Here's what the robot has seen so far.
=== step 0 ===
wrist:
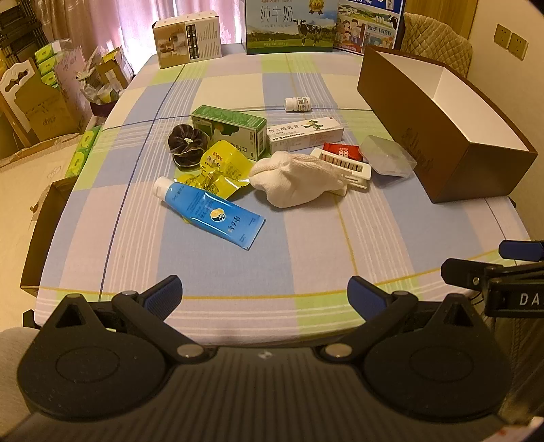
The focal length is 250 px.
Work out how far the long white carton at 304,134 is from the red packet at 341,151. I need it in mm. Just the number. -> 61
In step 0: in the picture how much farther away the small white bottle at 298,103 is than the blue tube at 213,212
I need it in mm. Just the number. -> 140
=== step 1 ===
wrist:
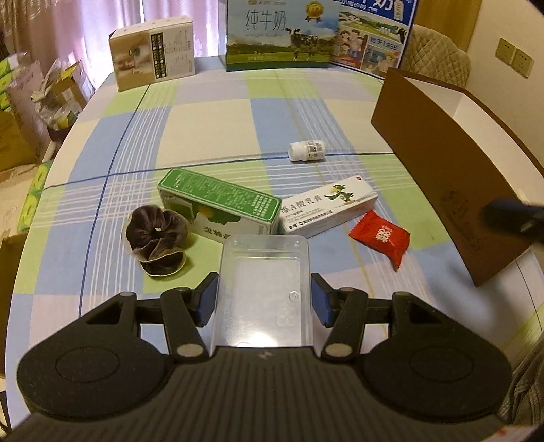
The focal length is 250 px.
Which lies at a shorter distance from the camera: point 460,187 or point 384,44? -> point 460,187
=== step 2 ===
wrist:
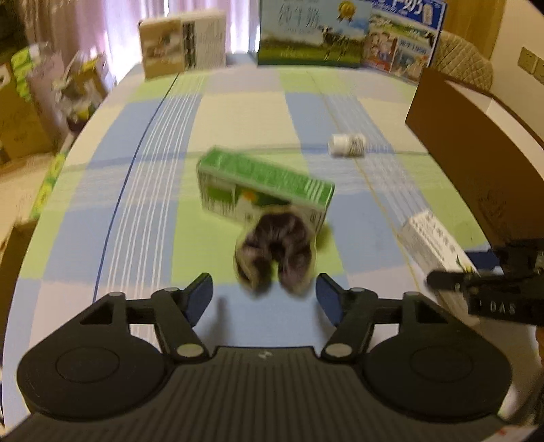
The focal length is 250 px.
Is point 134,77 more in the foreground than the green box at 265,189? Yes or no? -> no
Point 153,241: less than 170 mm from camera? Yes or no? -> no
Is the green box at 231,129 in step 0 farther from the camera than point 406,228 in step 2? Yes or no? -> yes
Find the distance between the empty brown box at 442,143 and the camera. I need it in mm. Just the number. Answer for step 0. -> 271
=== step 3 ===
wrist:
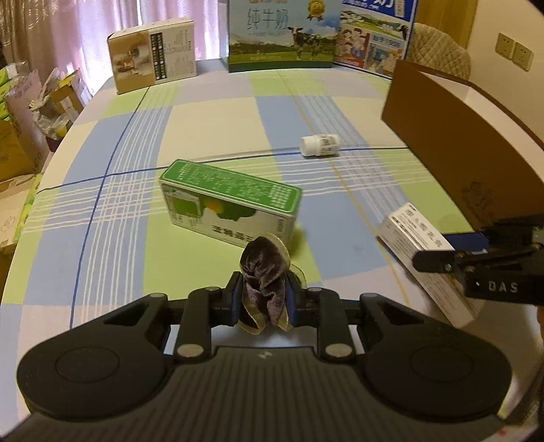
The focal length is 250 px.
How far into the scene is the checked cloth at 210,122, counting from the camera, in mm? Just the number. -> 354
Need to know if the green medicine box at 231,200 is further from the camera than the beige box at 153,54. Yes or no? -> no
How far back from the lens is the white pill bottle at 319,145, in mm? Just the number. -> 298
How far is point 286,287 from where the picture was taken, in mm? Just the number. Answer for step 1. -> 136
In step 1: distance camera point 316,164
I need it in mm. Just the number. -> 338
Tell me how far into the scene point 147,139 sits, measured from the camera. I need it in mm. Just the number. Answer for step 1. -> 348
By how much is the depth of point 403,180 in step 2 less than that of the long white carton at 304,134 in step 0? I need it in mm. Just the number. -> 66
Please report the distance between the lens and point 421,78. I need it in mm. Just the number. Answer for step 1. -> 348
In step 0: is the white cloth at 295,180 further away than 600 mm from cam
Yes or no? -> no
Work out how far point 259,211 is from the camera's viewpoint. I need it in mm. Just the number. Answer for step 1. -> 210
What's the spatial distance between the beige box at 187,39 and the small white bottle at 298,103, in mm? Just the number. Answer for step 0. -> 402
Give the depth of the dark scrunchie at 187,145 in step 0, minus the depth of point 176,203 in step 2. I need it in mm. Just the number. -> 87
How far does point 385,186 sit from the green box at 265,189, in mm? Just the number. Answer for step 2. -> 172
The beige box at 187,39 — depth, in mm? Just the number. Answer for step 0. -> 539
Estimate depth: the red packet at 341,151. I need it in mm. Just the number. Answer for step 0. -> 340
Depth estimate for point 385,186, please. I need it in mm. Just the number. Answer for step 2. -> 282
